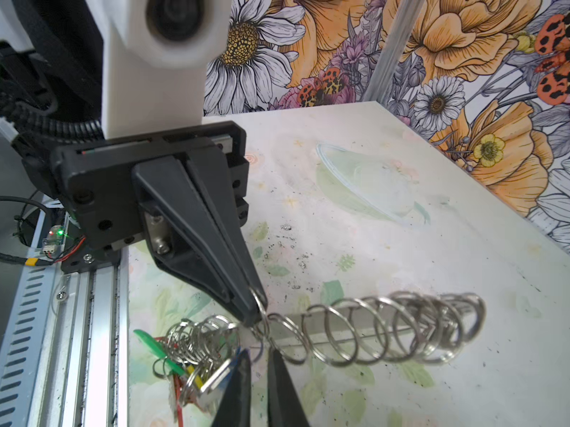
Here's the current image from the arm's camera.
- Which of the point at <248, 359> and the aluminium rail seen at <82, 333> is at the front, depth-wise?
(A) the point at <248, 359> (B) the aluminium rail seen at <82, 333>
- (A)
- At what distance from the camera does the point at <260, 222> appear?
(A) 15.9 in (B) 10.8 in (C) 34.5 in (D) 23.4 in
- (A)
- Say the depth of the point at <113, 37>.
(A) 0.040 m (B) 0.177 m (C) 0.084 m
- (C)
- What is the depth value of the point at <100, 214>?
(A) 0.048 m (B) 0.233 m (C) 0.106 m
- (C)
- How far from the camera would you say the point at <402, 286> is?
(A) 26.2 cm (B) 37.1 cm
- (B)
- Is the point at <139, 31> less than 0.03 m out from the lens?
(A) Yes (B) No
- (B)
